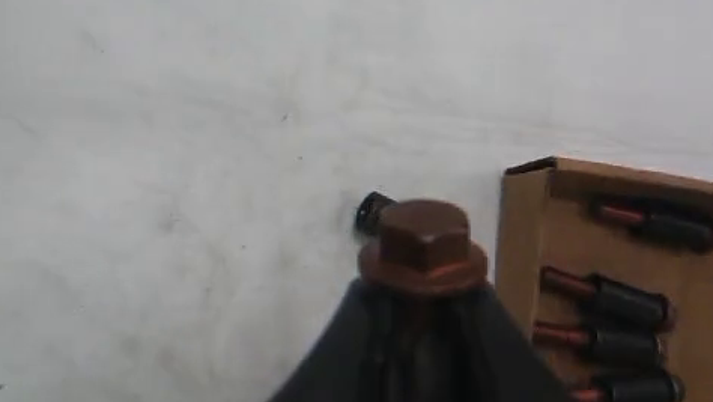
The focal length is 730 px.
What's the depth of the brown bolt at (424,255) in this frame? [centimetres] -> 10.7 cm.
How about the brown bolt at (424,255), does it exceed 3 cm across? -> No.
